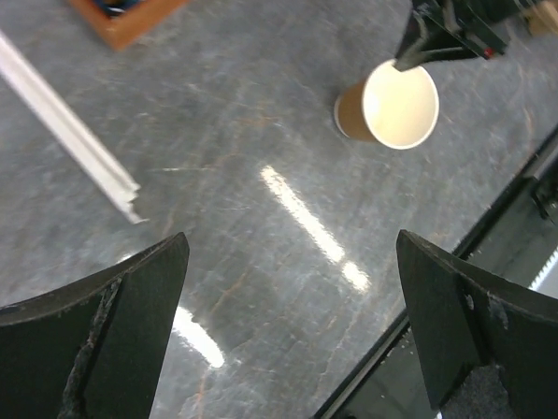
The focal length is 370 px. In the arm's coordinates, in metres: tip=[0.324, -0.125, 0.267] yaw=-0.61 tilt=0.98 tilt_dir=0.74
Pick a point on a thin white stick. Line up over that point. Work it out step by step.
Thin white stick: at (75, 136)
Spot straight below the gripper: (219, 228)
Offset right in the picture ≈ -0.139 m
Offset up in the picture ≈ 0.089 m
Picture right, in the arm's axes = (cos(yaw), sin(yaw)) = (cos(-0.61), sin(-0.61)) = (0.820, -0.573)
Picture up, in the arm's axes = (-sin(yaw), cos(yaw)) = (0.573, 0.820)
Move = offset right × picture right + offset up × picture up = -0.139 × (0.820, -0.573) + 0.089 × (0.573, 0.820) = (-0.063, 0.153) m
New position = tip + move = (0.324, -0.125) + (-0.063, 0.153) = (0.261, 0.028) m
Distance to move = √((-0.063)² + 0.153²) = 0.165 m
Lined up to begin with (within 0.02 m)? 0.165 ≥ 0.02, so no
